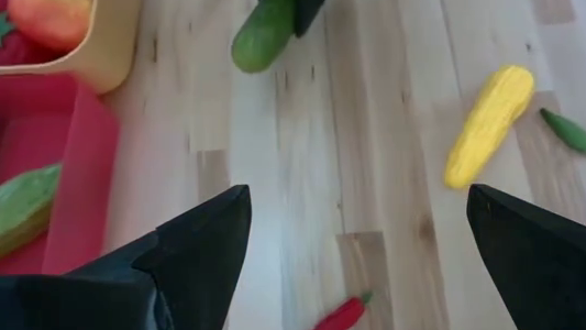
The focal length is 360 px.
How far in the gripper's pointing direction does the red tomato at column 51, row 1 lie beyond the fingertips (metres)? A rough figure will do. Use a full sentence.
To be level with the red tomato at column 51, row 1, the gripper must still advance 0.21 metres.
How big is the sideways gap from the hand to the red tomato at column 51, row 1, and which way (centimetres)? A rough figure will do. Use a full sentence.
Relative to the jaws, the side-to-side position of the red tomato at column 51, row 1 is 23 centimetres left.
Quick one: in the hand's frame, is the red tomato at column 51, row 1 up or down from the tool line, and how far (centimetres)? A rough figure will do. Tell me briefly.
The gripper should go 6 centimetres up.
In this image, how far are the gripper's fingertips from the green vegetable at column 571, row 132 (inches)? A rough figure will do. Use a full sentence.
The distance from the fingertips to the green vegetable at column 571, row 132 is 11 inches.
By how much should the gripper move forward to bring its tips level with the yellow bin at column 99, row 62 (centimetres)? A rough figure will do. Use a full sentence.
For the fingertips to be even with the yellow bin at column 99, row 62, the arm must advance 21 centimetres.
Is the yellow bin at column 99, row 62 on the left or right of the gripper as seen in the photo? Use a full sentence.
With respect to the fingers, the yellow bin at column 99, row 62 is located on the left.
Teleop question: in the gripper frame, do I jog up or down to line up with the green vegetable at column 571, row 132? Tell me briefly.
It's down in the gripper's frame.
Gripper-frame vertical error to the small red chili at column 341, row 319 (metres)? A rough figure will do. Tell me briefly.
The gripper should go 0.17 metres down.
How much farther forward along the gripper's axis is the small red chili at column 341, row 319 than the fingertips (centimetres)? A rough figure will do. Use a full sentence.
The axial distance from the jaws to the small red chili at column 341, row 319 is 11 centimetres.
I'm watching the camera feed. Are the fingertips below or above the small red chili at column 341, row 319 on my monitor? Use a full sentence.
The fingertips appear above the small red chili at column 341, row 319 in the image.
